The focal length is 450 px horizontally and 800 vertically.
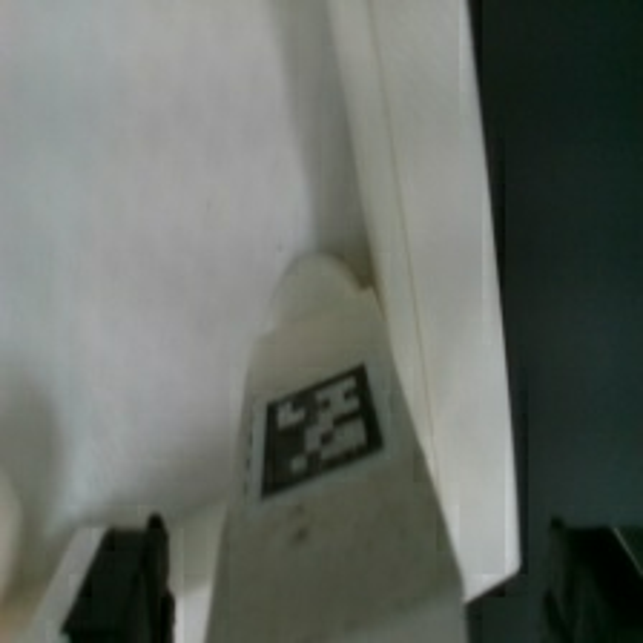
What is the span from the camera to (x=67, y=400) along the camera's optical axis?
0.448 feet

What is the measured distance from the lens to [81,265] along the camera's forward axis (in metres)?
0.130

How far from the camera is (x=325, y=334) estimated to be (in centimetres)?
10.0

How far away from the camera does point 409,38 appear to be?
0.100 m

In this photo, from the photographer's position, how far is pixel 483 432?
118 mm

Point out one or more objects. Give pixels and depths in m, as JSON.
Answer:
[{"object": "leg", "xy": [331, 432], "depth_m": 0.082}]

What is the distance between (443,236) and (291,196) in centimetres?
4.5

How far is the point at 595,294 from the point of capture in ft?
0.474

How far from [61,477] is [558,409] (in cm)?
15.9

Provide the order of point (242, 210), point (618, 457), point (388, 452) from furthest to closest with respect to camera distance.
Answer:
point (618, 457)
point (242, 210)
point (388, 452)

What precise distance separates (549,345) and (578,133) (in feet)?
0.124

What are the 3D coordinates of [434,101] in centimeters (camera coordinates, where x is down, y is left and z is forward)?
(-2.7, -2.4, 10.2)

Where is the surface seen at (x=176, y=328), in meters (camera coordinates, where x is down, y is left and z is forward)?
(0.002, 0.044, 0.135)

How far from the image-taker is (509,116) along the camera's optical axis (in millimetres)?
132

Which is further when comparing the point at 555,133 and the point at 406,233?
the point at 555,133

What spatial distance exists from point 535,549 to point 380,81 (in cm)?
11.4

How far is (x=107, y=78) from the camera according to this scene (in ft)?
0.398

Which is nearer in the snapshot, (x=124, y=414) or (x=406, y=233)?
(x=406, y=233)
